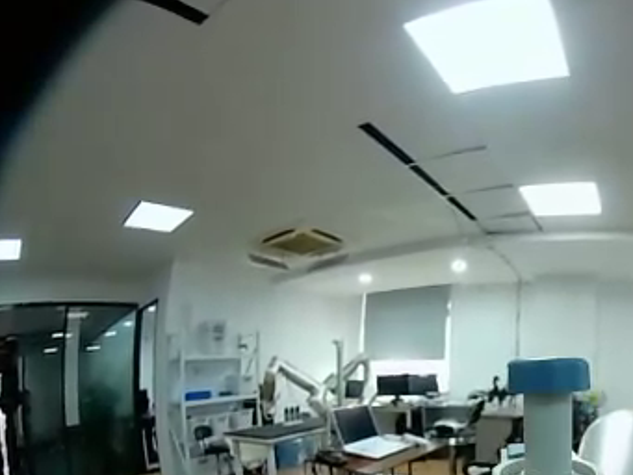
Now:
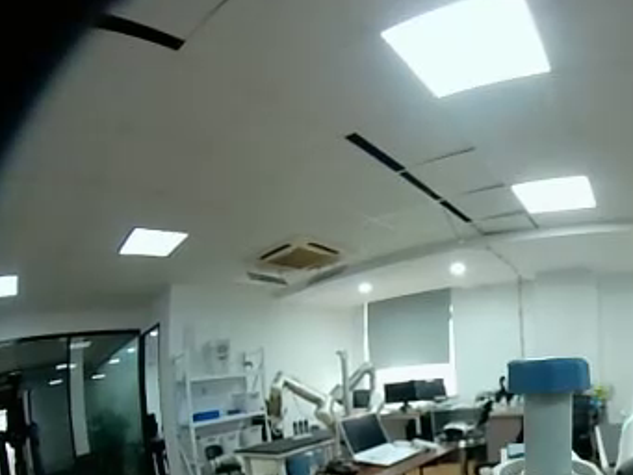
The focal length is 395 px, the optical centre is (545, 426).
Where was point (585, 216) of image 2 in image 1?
[590, 222]
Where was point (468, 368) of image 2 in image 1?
[462, 365]
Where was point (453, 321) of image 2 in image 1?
[451, 318]
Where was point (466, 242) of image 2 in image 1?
[470, 240]
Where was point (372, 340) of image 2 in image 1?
[368, 331]
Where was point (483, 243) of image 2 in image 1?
[486, 243]
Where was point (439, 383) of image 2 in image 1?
[432, 378]
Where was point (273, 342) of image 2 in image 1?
[270, 326]
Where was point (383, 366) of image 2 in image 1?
[377, 358]
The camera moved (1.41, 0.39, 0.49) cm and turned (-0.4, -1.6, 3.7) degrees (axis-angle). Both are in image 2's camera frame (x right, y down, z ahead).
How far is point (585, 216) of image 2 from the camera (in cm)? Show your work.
In image 1: (590, 222)
Lens distortion: too large to triangulate
Depth by eye ≈ 331.2 cm
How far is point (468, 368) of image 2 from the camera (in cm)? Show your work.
In image 1: (462, 365)
Lens distortion: small
Without the rotation = (462, 365) rotated by (0.4, 1.6, -3.7) degrees = (470, 368)
Shift in x = 470 - 468 = 2 px, too small to triangulate
Depth by eye ≈ 563.7 cm
